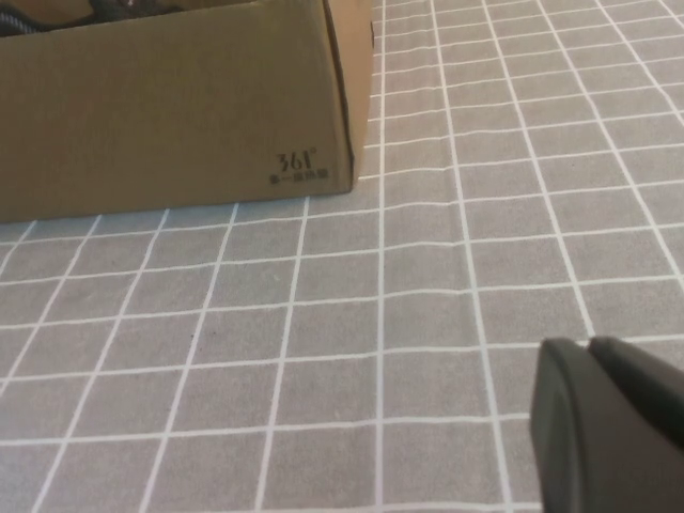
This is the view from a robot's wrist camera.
camera distance: the surface at (82, 279) less than the surface at (165, 392)?
Options: Yes | No
No
I'd like the distance from the camera to the surface at (166, 413).
Options: 8.2 inches | 11.8 inches
11.8 inches
I want the depth gap: how far behind the surface at (309, 436) is the surface at (236, 214)?
Options: 5.5 inches | 1.7 inches | 3.0 inches
5.5 inches
